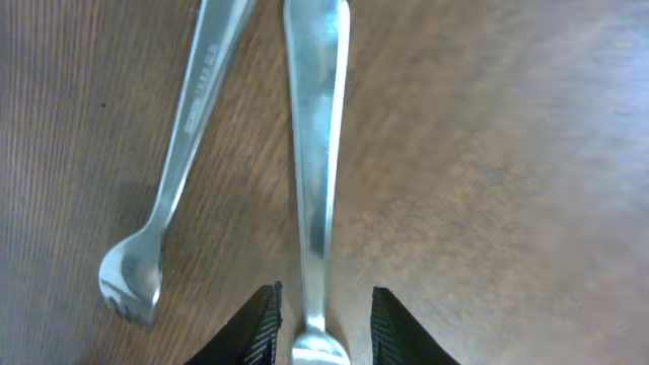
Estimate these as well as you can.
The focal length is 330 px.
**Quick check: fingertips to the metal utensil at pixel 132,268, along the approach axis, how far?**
38 mm.

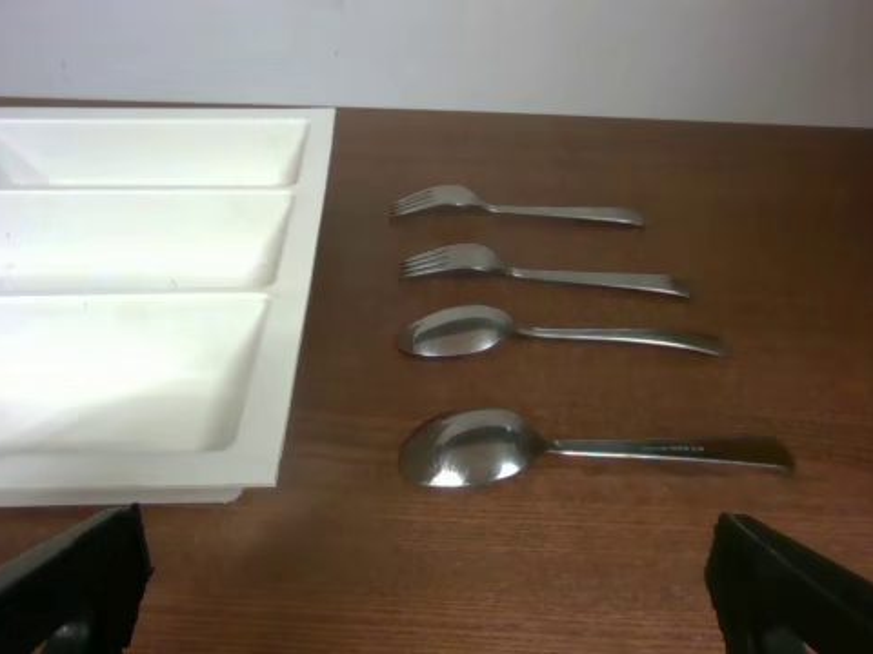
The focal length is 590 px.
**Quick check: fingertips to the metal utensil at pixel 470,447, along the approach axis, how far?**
155 mm.

